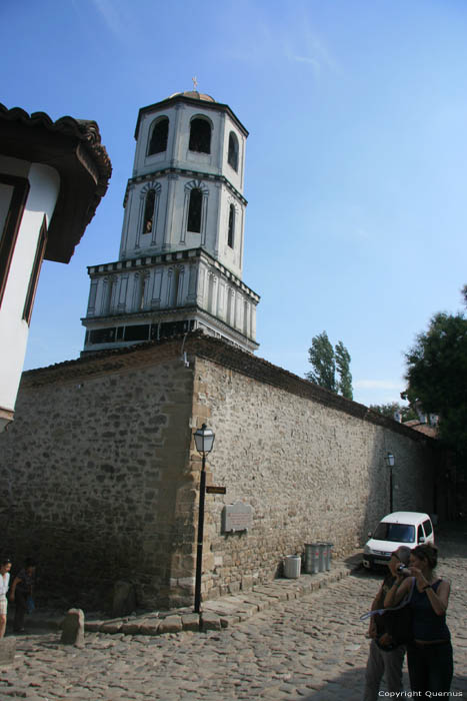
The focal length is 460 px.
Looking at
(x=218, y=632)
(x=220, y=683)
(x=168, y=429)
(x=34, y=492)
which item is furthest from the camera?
(x=34, y=492)

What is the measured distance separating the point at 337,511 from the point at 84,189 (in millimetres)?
11737

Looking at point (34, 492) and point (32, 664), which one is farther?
point (34, 492)

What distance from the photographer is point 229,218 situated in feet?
80.1

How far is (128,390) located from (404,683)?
667 centimetres

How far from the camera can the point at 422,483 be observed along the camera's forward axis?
23.8 metres

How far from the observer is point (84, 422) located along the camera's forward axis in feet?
33.3

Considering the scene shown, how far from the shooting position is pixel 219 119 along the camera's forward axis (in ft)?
78.1

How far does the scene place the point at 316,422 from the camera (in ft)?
43.5

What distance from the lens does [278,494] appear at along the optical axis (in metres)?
11.1

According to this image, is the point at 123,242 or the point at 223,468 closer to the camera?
the point at 223,468

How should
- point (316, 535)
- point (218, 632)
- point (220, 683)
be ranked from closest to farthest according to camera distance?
point (220, 683) < point (218, 632) < point (316, 535)

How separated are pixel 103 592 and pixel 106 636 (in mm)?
1773

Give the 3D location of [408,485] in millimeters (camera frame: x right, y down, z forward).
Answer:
(8133, 6251, 21516)

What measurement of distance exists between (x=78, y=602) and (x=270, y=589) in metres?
3.87

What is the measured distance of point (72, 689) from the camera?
5367 millimetres

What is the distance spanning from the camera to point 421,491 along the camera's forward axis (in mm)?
23406

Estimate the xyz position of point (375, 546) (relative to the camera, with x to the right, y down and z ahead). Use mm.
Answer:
(3765, 5183, 12273)

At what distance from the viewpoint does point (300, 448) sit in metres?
12.3

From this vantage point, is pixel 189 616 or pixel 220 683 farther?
pixel 189 616

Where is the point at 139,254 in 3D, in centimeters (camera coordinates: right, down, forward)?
(-468, -475, 2305)

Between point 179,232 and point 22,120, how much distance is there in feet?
59.7

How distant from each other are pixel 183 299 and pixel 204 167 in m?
7.19
